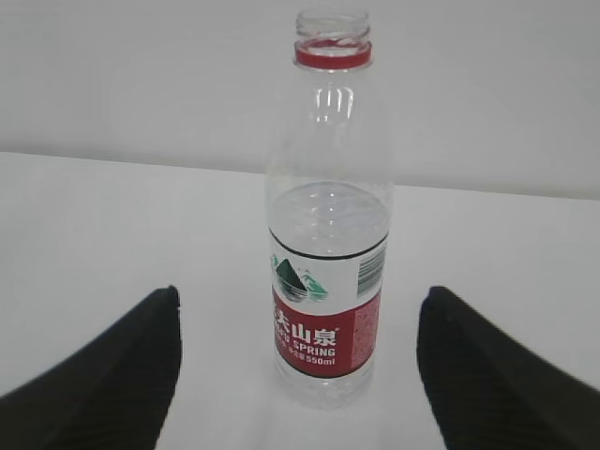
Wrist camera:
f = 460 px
(1) What is the depth value of the spot at pixel (337, 19)? Measure in m. Answer in a sentence.
Solution: From the viewpoint of this photo, the spot at pixel (337, 19) is 0.175 m away.
(2) what depth is the spot at pixel (169, 329) at
Measure in m. Answer in a sentence.
Solution: From the lens, the spot at pixel (169, 329) is about 0.107 m away.
(3) How far is the spot at pixel (259, 427) from where the picture was taken? Measure in m. Answer in a sentence.
Solution: The depth of the spot at pixel (259, 427) is 0.275 m.
(4) Checking: how far is the spot at pixel (169, 268) from my camera right now? Measure in m. Answer in a sentence.
Solution: The estimated depth of the spot at pixel (169, 268) from the camera is 0.393 m.
